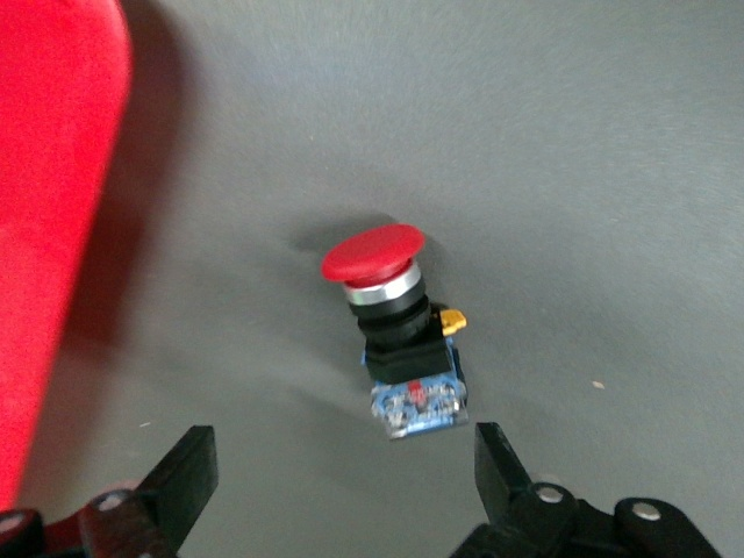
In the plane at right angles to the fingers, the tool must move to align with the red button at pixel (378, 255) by 0.4 in right and 2.9 in up.
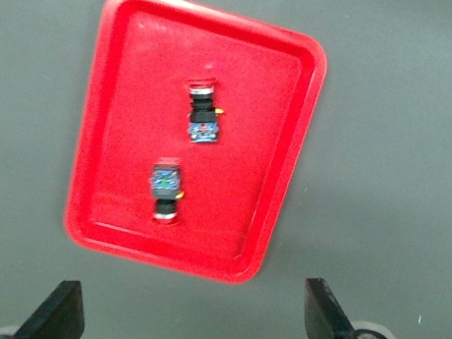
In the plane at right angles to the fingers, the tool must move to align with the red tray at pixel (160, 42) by 2.4 in left and 7.0 in up.
